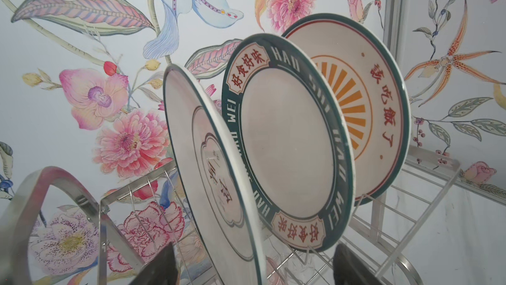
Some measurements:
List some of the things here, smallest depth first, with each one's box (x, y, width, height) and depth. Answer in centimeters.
white plate: [283, 13, 127, 188]; 19.1 cm
white plate: [222, 33, 133, 218]; 20.6 cm

